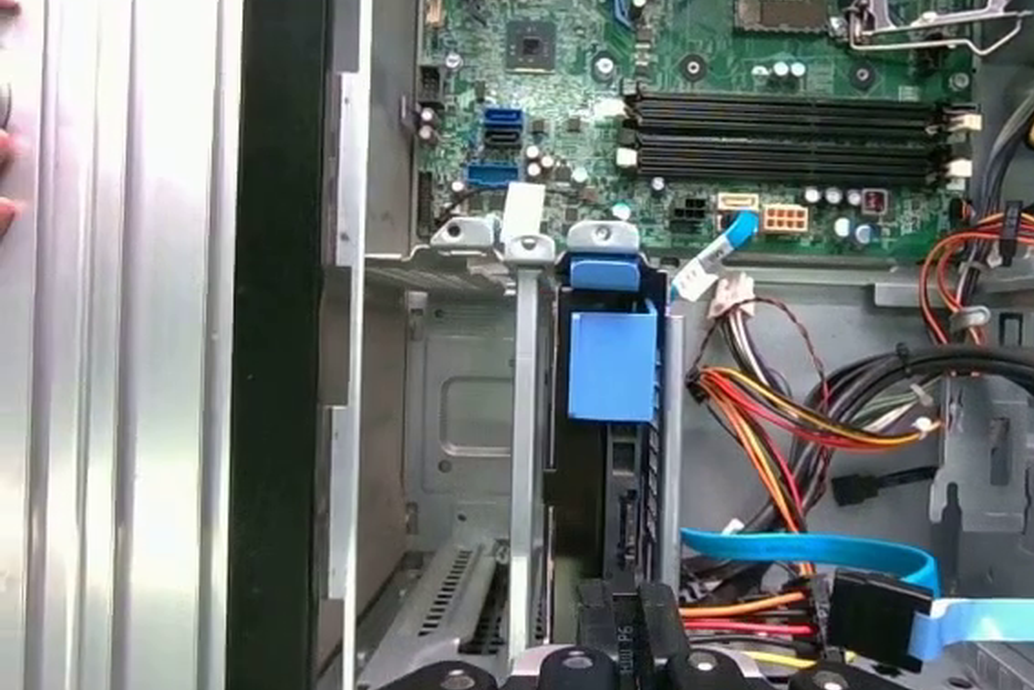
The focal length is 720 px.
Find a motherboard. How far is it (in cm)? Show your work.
Pixel: (639, 53)
Opposite edges: (422, 62), (973, 73)
Apparent span = √((973 - 422)² + (73 - 62)²) = 551 px
Physical span ≈ 24.3 cm
Depth = focal length × physical span / apparent span = 720 × 24.3 / 551 = 31.8 cm
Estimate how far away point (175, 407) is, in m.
0.33
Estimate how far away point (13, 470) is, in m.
0.33
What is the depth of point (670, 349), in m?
0.19
